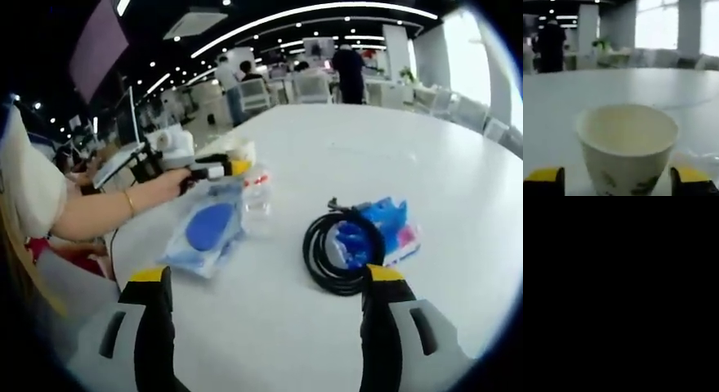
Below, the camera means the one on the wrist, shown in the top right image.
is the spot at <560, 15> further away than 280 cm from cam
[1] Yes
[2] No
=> [1]
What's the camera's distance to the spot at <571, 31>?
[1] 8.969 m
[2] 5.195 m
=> [2]
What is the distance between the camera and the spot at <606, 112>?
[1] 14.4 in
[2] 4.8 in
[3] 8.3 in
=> [2]
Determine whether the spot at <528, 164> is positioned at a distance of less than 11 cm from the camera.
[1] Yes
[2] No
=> [2]
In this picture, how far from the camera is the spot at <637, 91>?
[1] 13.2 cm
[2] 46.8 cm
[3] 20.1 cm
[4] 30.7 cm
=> [2]
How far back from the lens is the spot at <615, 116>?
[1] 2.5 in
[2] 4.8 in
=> [2]
